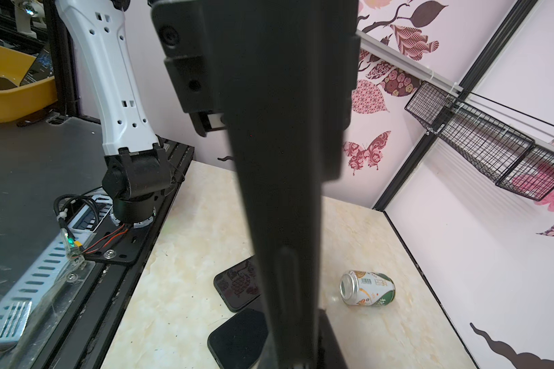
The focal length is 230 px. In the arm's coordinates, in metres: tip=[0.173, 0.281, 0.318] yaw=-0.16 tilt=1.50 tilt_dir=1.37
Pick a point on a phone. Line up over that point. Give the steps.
Phone: at (234, 282)
Spot straight below the gripper: below the image
Error right in the image ≈ 0.002 m
Error up in the image ≈ 0.225 m
Image right, in the arm's axes = (cos(yaw), sin(yaw)) = (cos(-0.16), sin(-0.16)) = (0.987, -0.159)
Image up, in the arm's axes = (-sin(yaw), cos(yaw)) = (0.159, 0.987)
Move = error right × image right + error up × image up = 0.002 × (0.987, -0.159) + 0.225 × (0.159, 0.987) = (0.038, 0.222) m
Goal = tip + move = (0.173, 0.281) + (0.038, 0.222) = (0.211, 0.503) m
Length of the move = √(0.038² + 0.222²) = 0.225 m
Lined up already (within 0.02 m)? 0.225 ≥ 0.02, so no
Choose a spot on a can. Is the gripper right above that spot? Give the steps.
Can: at (366, 288)
Spot straight below the gripper: below the image
Error right in the image ≈ 0.257 m
Error up in the image ≈ 0.249 m
Image right, in the arm's axes = (cos(yaw), sin(yaw)) = (cos(-0.16), sin(-0.16)) = (0.987, -0.159)
Image up, in the arm's axes = (-sin(yaw), cos(yaw)) = (0.159, 0.987)
Move = error right × image right + error up × image up = 0.257 × (0.987, -0.159) + 0.249 × (0.159, 0.987) = (0.293, 0.205) m
Goal = tip + move = (0.173, 0.281) + (0.293, 0.205) = (0.466, 0.486) m
Length of the move = √(0.293² + 0.205²) = 0.358 m
Lined up (within 0.02 m)? 0.358 ≥ 0.02, so no
